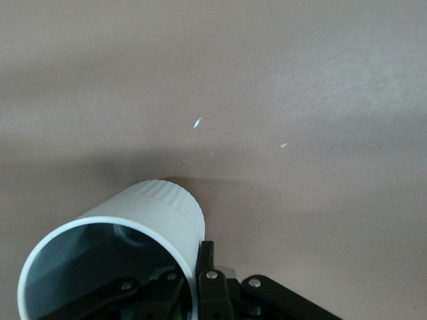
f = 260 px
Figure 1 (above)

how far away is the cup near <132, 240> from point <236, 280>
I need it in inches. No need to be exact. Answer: 4 in
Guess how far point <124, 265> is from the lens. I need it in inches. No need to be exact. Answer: It's about 7 in away.
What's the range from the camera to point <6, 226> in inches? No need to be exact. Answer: Estimated at 9 in.
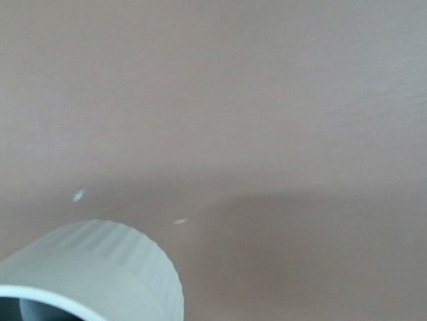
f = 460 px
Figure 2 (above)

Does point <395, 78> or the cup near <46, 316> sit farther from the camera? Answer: That's point <395, 78>.
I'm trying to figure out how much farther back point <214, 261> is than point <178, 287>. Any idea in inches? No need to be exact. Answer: 4 in.
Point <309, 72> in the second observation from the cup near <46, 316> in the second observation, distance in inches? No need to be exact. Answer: Straight line: 8 in.
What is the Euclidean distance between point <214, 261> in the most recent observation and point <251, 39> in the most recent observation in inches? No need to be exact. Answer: Roughly 5 in in a straight line.
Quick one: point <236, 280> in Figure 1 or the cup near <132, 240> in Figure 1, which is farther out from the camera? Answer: The cup near <132, 240> in Figure 1, by depth.
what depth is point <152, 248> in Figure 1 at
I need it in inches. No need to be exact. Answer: That's 8 in.
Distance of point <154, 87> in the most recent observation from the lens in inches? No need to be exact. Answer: That's 11 in.
